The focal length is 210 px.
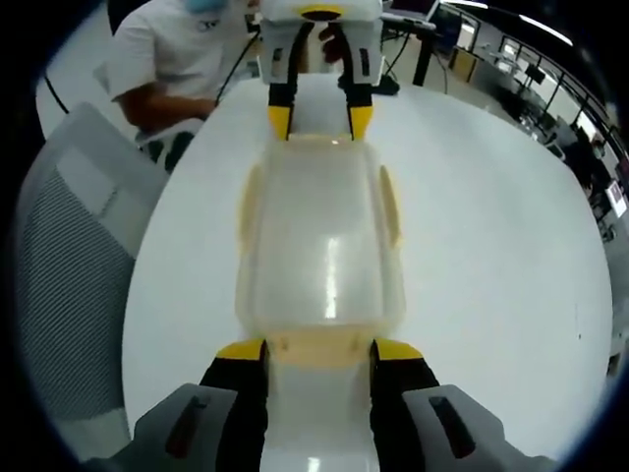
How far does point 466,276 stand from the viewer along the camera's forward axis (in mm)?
138

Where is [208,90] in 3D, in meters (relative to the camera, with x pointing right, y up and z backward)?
(-0.315, 0.438, -0.419)

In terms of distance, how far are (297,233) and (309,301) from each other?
5.1 centimetres

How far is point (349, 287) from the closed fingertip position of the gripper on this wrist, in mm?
29

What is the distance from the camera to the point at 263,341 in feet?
0.328

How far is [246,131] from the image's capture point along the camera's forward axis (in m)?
0.215

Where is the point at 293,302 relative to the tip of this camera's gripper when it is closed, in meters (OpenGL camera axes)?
(-0.027, 0.017, -0.001)

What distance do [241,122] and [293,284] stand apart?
0.727 ft

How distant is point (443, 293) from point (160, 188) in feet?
0.996

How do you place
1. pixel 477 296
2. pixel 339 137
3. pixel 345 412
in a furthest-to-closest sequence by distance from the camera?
pixel 339 137 → pixel 477 296 → pixel 345 412

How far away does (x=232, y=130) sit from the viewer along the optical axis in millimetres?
218

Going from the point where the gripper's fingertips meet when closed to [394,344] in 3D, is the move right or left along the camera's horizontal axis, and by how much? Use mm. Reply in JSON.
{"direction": "right", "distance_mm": 29}

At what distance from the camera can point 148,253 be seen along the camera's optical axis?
0.149 meters

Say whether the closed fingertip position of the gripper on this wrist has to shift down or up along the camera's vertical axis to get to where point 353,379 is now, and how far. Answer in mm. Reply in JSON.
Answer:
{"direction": "down", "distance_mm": 31}

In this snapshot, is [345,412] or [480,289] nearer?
[345,412]

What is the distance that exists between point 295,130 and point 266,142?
0.036 metres

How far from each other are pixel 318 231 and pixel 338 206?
0.094 feet

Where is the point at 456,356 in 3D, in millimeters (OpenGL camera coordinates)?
(102, -84, -112)

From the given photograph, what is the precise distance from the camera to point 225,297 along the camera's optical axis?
0.135m

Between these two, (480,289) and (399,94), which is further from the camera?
(399,94)

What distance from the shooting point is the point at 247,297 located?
0.130 m

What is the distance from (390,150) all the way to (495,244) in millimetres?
147

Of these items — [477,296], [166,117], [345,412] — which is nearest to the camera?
[345,412]

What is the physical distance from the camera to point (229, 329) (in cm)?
12.5

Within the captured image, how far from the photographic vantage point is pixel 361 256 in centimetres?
14.8

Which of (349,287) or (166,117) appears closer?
(349,287)

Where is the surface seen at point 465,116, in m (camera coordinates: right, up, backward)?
(0.273, 0.235, -0.261)
